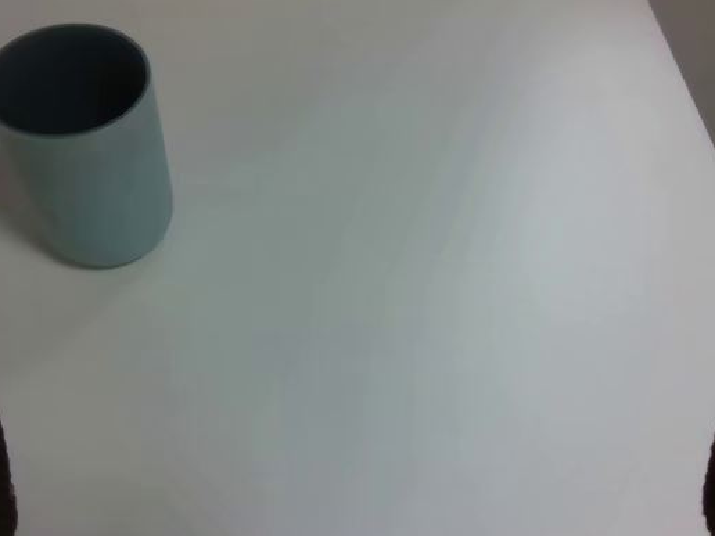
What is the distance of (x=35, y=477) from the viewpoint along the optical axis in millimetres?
329

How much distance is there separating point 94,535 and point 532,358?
196 mm

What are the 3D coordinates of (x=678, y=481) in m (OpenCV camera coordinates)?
(0.128, 0.086, 0.341)

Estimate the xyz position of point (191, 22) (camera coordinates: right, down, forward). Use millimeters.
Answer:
(-102, -152, 516)

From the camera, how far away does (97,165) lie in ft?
1.062

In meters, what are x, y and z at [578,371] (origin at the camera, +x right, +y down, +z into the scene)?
(0.097, 0.046, 0.371)

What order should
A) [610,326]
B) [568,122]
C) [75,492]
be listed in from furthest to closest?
[568,122] > [610,326] > [75,492]

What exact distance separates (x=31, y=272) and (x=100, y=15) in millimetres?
201

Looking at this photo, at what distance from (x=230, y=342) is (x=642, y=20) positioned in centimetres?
34.6

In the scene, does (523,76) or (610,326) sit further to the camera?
(523,76)

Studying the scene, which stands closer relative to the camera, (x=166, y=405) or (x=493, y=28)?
(x=166, y=405)

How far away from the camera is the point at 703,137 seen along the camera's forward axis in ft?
1.546

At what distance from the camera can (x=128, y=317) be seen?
37.8 centimetres

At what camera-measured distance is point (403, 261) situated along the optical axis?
0.406 m

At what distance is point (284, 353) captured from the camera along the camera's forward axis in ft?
1.212

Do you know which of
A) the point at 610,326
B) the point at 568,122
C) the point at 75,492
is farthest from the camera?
the point at 568,122

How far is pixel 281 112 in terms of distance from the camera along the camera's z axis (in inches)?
18.48

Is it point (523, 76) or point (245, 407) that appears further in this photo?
point (523, 76)

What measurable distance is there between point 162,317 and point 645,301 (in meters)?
0.224

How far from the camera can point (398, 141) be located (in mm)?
458

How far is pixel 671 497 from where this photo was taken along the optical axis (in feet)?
1.104

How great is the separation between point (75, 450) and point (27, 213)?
13.7cm

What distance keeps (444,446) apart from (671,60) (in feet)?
0.991
